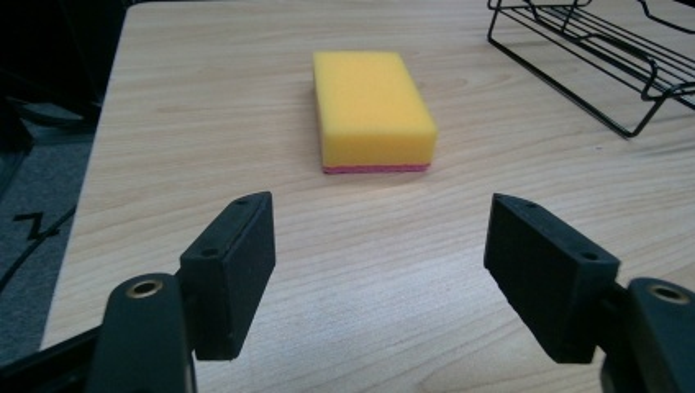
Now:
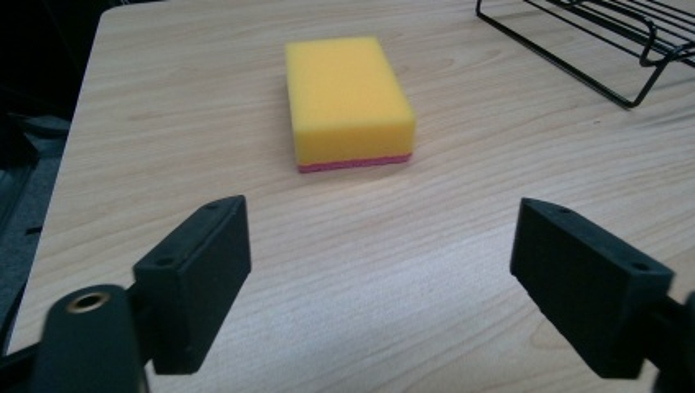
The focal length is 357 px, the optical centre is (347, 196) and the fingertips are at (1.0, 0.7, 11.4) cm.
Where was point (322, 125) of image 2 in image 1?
[350, 130]
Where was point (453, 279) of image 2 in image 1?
[468, 280]
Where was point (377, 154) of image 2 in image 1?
[398, 162]
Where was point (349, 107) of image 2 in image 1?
[376, 115]
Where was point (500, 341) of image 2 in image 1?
[512, 339]
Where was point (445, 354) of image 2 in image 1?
[462, 347]
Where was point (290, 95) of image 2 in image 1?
[319, 100]
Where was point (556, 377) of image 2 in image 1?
[563, 374]
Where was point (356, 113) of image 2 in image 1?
[383, 122]
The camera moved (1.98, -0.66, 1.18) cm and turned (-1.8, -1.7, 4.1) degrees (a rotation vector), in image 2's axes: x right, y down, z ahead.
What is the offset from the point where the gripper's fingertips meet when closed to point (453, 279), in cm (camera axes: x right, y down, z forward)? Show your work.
Same point in image 1: (468, 280)
Lens distortion: small
Without the rotation = (468, 280) rotated by (1.8, 1.7, -4.1) degrees = (484, 260)
Shift in x = 484 - 453 = 31 px
Pixels from centre = 484 - 347 = 137 px
Depth = (focal length * move right - pixels from centre * move ahead) / shift = (357 * 1.98 - 137 * 1.18) / 31 = (706.86 - 161.66) / 31 = 545.2 / 31 = 17.6 cm
Right of the camera = (x - centre x) * depth / focal length = (453 - 347) * 17.6 / 357 = 5.2 cm
Down from the camera = (y - centre y) * depth / focal length = (279 - 196) * 17.6 / 357 = 4.1 cm
From the fingertips = (right, down, depth) - fingertips = (5.2, 4.1, 17.6) - (1.0, 0.7, 11.4) = (4.2, 3.4, 6.2) cm
If I closed now, would that point be between the fingertips? no
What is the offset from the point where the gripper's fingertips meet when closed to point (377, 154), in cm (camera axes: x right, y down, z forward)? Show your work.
Same point in image 1: (398, 162)
Lens distortion: small
Without the rotation = (398, 162) rotated by (1.8, 1.7, -4.1) degrees = (406, 146)
Shift in x = 406 - 377 = 29 px
Pixels from centre = 406 - 347 = 59 px
Depth = (focal length * move right - pixels from centre * move ahead) / shift = (357 * 1.98 - 59 * 1.18) / 29 = (706.86 - 69.62) / 29 = 637.24 / 29 = 22.0 cm
Right of the camera = (x - centre x) * depth / focal length = (377 - 347) * 22.0 / 357 = 1.8 cm
Down from the camera = (y - centre y) * depth / focal length = (154 - 196) * 22.0 / 357 = -2.6 cm
From the fingertips = (right, down, depth) - fingertips = (1.8, -2.6, 22.0) - (1.0, 0.7, 11.4) = (0.8, -3.3, 10.6) cm
If I closed now, would that point be between the fingertips? no
